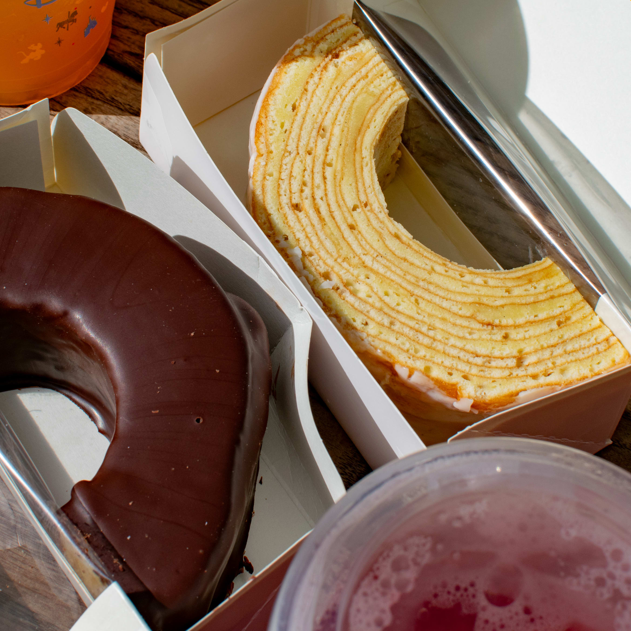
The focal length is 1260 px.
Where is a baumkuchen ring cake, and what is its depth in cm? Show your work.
Location: (391, 271)
Edges: (269, 78), (521, 399)
Size in the image = √((521 − 269)² + (399 − 78)²) = 408 px
Actual size ≈ 13.0 cm
Depth = focal length × actual size ÷ size in the image = 1260 × 13.0 ÷ 408 = 40.1 cm
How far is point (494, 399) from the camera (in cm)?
37.9
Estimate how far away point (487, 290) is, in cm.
40.1
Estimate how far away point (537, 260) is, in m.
0.418
